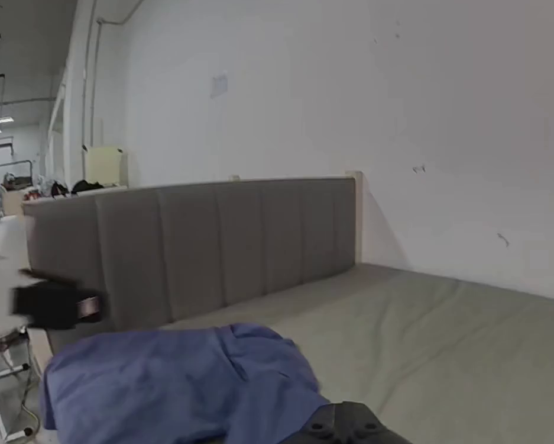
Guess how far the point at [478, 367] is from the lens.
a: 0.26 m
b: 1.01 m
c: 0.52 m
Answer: c
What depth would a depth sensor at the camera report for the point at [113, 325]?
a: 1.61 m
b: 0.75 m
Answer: b
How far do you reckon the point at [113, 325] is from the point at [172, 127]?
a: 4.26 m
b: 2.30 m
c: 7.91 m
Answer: b
